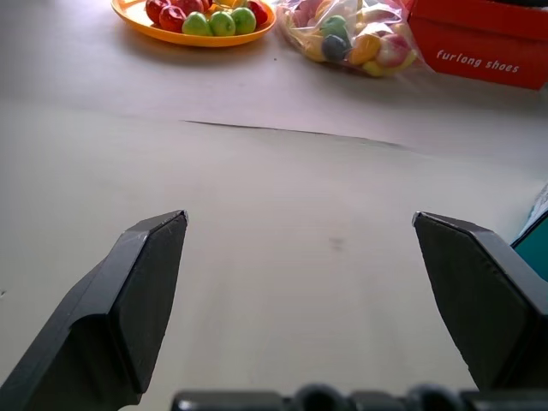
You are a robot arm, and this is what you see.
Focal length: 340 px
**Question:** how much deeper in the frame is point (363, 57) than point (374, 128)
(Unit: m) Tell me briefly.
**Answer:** From the viewpoint, point (363, 57) is farther than point (374, 128) by approximately 0.047 meters.

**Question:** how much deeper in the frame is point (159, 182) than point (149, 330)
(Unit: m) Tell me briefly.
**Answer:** From the viewpoint, point (159, 182) is farther than point (149, 330) by approximately 0.147 meters.

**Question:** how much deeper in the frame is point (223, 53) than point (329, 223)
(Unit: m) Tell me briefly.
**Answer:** From the viewpoint, point (223, 53) is farther than point (329, 223) by approximately 0.161 meters.

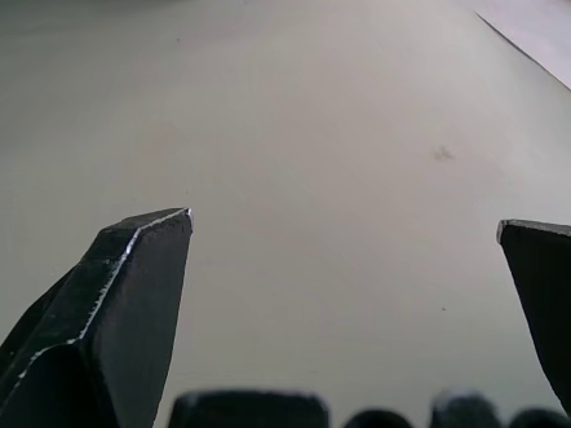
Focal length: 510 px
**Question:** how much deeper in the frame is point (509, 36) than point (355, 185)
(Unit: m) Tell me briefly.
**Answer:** From the viewpoint, point (509, 36) is farther than point (355, 185) by approximately 0.106 meters.

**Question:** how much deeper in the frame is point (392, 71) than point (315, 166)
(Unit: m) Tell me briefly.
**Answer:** From the viewpoint, point (392, 71) is farther than point (315, 166) by approximately 0.058 meters.

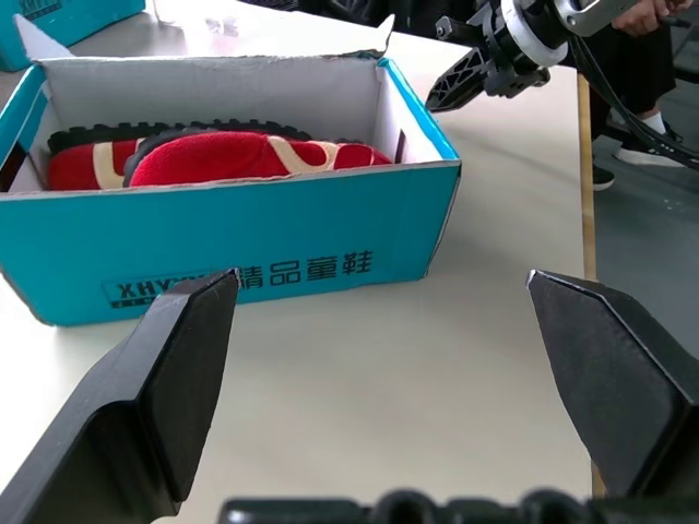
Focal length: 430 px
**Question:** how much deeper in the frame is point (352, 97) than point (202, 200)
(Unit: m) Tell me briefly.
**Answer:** From the viewpoint, point (352, 97) is farther than point (202, 200) by approximately 0.120 meters.

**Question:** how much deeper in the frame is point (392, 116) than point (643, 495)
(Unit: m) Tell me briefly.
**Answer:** From the viewpoint, point (392, 116) is farther than point (643, 495) by approximately 0.231 meters.

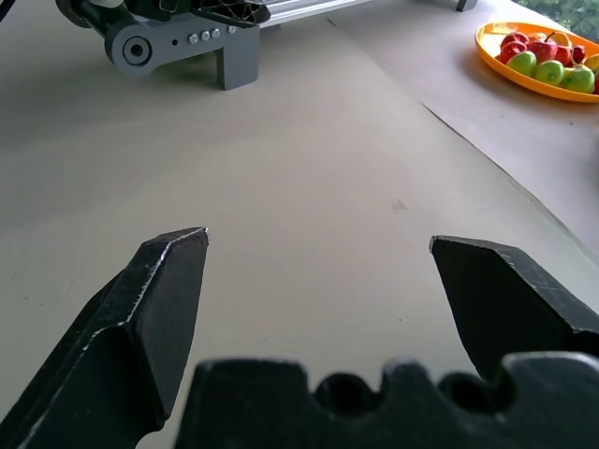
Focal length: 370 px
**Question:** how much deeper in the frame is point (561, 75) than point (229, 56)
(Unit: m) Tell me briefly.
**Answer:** From the viewpoint, point (561, 75) is farther than point (229, 56) by approximately 0.073 meters.

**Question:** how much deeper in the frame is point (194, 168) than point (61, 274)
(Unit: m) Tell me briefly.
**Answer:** From the viewpoint, point (194, 168) is farther than point (61, 274) by approximately 0.071 meters.

